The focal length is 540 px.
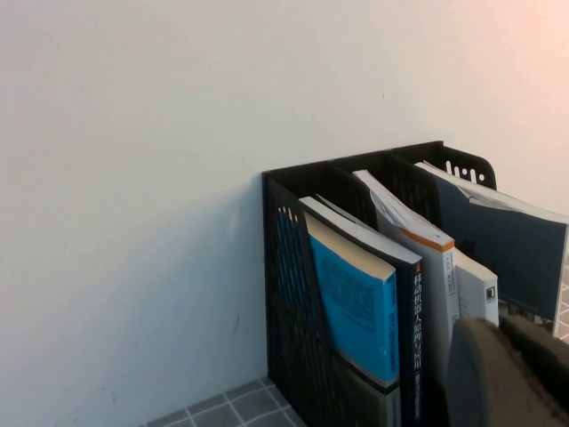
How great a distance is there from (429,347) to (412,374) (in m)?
0.029

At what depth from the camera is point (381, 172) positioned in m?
0.672

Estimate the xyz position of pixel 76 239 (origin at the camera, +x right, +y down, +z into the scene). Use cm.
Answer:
(-19.7, 1.8, 51.9)

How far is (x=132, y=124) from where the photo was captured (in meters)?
0.513

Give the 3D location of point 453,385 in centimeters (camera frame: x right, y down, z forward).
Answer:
(3.5, 3.3, 10.9)

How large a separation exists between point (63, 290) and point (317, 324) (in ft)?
0.828

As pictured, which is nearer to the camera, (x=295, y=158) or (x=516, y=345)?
(x=516, y=345)

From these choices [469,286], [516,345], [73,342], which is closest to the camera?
[516,345]

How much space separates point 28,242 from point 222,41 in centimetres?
26.6

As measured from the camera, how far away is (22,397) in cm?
54.3

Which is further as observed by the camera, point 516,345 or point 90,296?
point 90,296

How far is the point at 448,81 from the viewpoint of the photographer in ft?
2.322

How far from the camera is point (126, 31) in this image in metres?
0.486

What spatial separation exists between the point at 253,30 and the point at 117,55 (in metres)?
0.140

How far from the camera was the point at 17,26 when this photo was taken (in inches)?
17.40

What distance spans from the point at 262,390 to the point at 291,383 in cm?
5.9

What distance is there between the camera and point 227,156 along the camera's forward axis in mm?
573

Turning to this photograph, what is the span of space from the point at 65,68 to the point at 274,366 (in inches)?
16.30

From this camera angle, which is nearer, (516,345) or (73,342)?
(516,345)

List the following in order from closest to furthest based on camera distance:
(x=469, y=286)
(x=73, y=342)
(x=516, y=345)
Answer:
(x=516, y=345) < (x=469, y=286) < (x=73, y=342)

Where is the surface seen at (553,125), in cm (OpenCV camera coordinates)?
(43.0, -15.0, 85.5)

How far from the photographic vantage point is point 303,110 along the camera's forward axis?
605 millimetres

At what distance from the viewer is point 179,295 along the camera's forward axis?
0.598 metres
